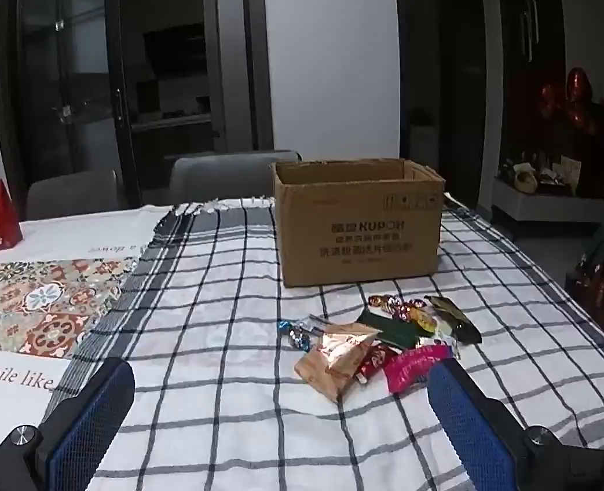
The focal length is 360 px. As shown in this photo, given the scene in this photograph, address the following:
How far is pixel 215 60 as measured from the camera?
5.322 feet

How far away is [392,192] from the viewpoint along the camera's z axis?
45.5 centimetres

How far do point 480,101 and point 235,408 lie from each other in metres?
3.085

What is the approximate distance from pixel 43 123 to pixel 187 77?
1.337 m

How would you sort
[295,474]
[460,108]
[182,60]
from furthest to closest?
[460,108]
[182,60]
[295,474]

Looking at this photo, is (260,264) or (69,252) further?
(69,252)

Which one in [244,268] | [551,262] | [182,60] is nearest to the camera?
[244,268]

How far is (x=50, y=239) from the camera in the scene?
730 millimetres

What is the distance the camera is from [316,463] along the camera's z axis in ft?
0.836

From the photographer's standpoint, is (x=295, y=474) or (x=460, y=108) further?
(x=460, y=108)

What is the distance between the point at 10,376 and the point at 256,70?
4.815 ft

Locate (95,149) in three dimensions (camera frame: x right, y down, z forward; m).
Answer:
(-1.092, -0.524, 1.621)

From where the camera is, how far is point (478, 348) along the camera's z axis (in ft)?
1.220

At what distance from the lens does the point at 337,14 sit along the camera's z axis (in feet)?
4.360

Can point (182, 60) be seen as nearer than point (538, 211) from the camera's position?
No

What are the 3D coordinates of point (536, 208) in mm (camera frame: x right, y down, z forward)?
(1671, -275, 2129)

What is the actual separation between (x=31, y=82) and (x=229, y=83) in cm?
115.6

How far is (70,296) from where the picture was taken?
49.2 centimetres

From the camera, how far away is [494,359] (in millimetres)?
351

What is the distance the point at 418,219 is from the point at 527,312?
20.9 centimetres

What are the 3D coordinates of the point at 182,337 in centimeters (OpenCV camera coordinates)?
(-14.6, 11.2, 40.9)

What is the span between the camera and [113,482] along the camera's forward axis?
0.726 feet

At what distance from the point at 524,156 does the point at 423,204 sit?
253.8 centimetres
